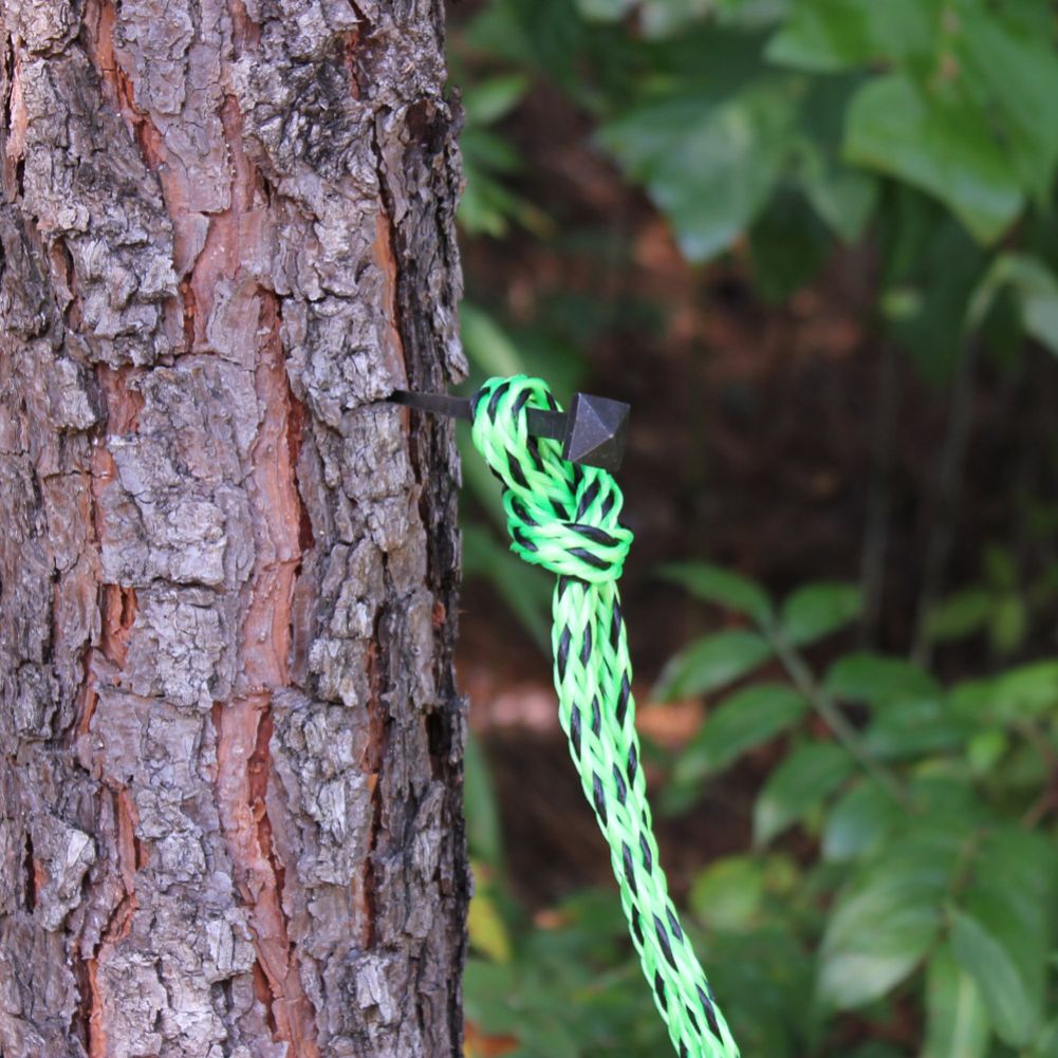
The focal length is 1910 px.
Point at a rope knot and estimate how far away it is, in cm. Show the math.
Location: (550, 486)
Opposite edges: (485, 383), (605, 580)
Apparent size = √((605 − 485)² + (580 − 383)²) = 231 px
Actual size ≈ 6.1 cm
Depth = focal length × actual size ÷ apparent size = 1910 × 6.1 ÷ 231 = 50.4 cm
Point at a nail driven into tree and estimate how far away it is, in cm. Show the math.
Location: (571, 427)
Opposite edges: (386, 397), (628, 435)
Apparent size = √((628 − 386)² + (435 − 397)²) = 245 px
Actual size ≈ 6.3 cm
Depth = focal length × actual size ÷ apparent size = 1910 × 6.3 ÷ 245 = 49.1 cm
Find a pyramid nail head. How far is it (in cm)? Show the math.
Location: (596, 431)
Opposite edges: (596, 465), (597, 396)
Apparent size = √((597 − 596)² + (465 − 396)²) = 69 px
Actual size ≈ 1.8 cm
Depth = focal length × actual size ÷ apparent size = 1910 × 1.8 ÷ 69 = 49.8 cm
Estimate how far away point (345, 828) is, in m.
0.533
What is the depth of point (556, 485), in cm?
51.4
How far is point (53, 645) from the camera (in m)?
0.532
